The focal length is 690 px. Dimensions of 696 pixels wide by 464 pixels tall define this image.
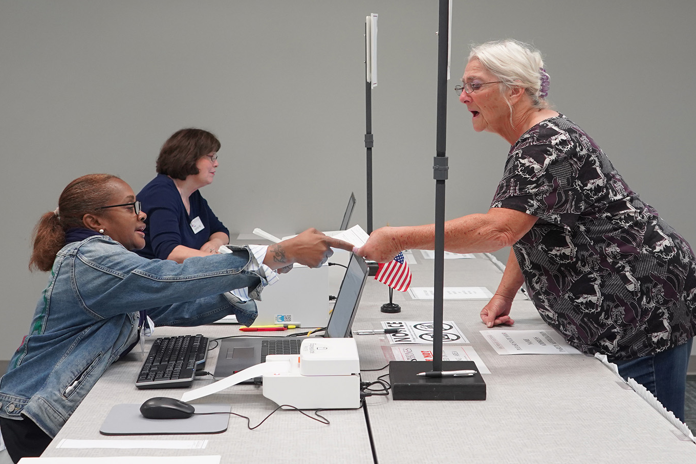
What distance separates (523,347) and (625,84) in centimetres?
264

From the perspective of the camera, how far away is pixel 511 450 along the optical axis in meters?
1.30

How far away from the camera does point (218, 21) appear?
155 inches

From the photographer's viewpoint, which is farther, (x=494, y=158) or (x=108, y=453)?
(x=494, y=158)

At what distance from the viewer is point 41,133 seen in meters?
3.96

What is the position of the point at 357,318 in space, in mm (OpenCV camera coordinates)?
(32, 293, 2305)

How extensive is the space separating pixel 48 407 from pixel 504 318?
1330 millimetres

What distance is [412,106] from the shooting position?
406cm

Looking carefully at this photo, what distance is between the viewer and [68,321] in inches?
65.5

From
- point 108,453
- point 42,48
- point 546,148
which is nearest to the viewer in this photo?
point 108,453

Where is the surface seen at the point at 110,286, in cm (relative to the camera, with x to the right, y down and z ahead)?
(-56, 13, 161)

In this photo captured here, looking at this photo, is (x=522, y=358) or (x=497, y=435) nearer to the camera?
(x=497, y=435)

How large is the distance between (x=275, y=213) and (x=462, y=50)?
1.48m

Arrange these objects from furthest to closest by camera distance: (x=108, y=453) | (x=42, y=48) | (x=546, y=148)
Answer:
(x=42, y=48) > (x=546, y=148) > (x=108, y=453)

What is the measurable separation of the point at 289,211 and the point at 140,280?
8.20 feet

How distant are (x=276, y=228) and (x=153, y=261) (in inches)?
96.8

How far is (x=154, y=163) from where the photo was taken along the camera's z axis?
402 centimetres

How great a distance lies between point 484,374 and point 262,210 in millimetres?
2564

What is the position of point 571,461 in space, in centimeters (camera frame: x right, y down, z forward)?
(41, 42, 125)

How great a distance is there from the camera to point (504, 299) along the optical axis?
2.18 m

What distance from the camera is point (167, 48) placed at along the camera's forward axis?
394cm

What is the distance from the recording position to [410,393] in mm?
1556

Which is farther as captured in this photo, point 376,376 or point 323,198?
point 323,198
